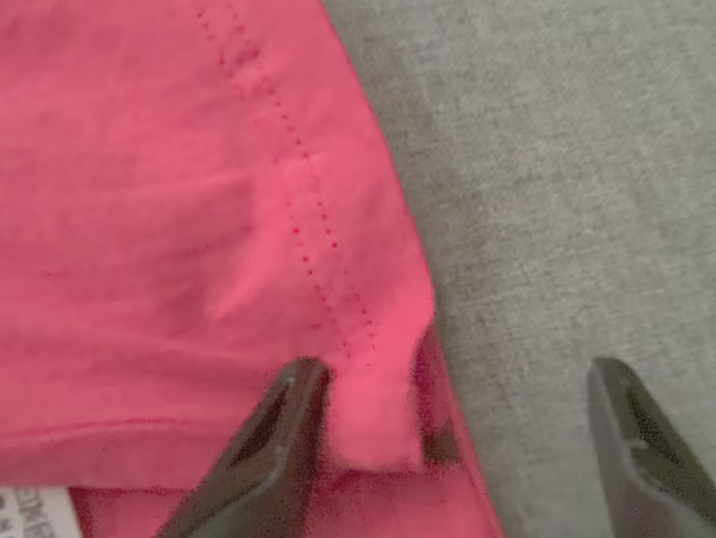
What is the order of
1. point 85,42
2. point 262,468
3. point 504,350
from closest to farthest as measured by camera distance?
point 262,468, point 504,350, point 85,42

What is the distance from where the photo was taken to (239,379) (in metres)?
0.105

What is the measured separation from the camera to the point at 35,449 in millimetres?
100

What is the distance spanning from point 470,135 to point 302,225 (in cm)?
3.5

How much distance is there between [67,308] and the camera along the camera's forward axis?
0.112 metres

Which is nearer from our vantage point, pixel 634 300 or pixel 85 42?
pixel 634 300

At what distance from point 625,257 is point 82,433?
8.9 centimetres

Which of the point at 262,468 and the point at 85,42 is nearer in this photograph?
the point at 262,468

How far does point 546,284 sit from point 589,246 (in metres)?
0.010

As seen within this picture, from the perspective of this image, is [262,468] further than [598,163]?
No

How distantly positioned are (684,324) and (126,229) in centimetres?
9.2

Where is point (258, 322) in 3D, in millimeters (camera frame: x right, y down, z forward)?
(-15, 9, 107)

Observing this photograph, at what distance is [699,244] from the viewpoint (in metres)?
0.107

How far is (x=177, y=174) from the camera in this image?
4.62 inches

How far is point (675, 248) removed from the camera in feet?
0.353

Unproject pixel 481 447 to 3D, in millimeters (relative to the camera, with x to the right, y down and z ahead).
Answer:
(19, 28, 99)

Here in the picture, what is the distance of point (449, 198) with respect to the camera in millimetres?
116

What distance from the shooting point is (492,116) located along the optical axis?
12.1 cm

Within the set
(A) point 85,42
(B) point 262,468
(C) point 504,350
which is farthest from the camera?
(A) point 85,42

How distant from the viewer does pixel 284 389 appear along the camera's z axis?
0.096 metres

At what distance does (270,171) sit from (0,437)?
5.7 centimetres

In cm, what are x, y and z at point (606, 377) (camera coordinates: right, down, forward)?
(3.7, 1.6, 9.4)
